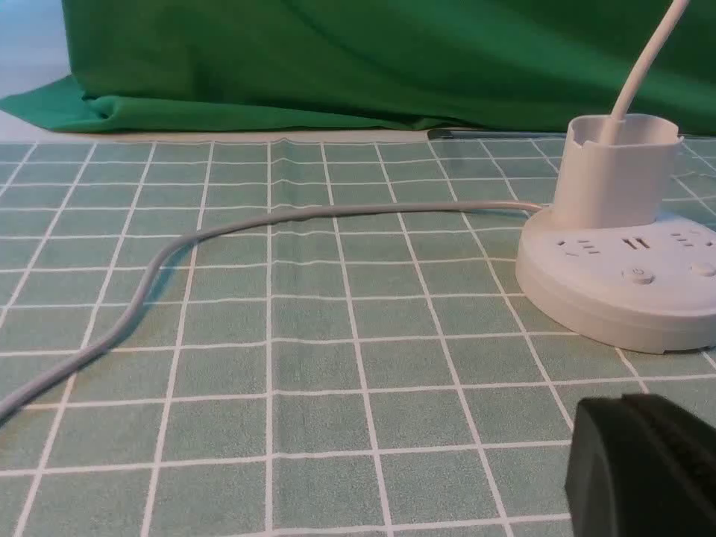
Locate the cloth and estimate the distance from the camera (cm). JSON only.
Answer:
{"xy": [215, 65], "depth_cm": 62.1}

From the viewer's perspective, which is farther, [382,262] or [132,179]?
[132,179]

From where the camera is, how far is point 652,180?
41.3cm

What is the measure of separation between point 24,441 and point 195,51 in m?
0.411

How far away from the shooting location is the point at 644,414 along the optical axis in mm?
106

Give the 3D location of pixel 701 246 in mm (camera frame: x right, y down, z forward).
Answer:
(209, -13, 410)

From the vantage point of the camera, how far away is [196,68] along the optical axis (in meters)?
0.622

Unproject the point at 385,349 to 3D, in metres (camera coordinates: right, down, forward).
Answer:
(0.015, 0.044, 0.367)

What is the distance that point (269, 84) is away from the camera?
62.8 centimetres

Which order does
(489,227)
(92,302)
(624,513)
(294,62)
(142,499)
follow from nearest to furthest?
(624,513) < (142,499) < (92,302) < (489,227) < (294,62)

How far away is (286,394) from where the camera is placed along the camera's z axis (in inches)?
13.20

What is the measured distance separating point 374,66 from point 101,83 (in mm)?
254

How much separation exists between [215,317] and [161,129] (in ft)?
0.947

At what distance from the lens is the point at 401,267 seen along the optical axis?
43.7 centimetres

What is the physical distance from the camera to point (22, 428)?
1.028 feet

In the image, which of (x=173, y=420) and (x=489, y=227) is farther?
(x=489, y=227)

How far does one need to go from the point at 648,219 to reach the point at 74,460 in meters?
0.357

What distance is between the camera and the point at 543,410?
1.086 ft
